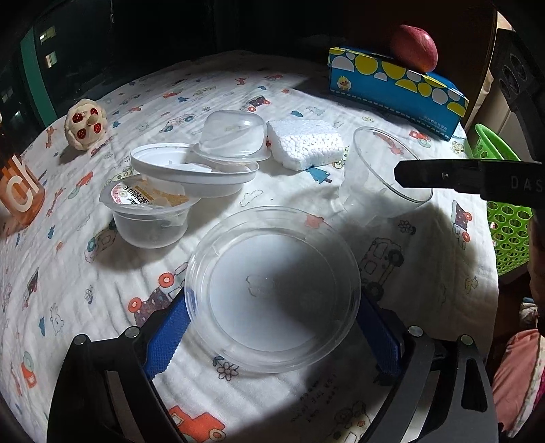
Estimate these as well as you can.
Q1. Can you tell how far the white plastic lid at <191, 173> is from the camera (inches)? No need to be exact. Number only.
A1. 4

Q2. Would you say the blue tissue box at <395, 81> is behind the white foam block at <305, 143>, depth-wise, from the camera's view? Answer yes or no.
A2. yes

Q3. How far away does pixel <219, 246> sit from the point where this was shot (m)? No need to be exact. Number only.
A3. 0.13

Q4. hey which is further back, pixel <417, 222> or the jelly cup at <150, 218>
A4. pixel <417, 222>

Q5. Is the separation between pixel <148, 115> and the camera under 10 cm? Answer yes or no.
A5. no

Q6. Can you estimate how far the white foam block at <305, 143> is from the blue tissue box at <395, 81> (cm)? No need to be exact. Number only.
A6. 21

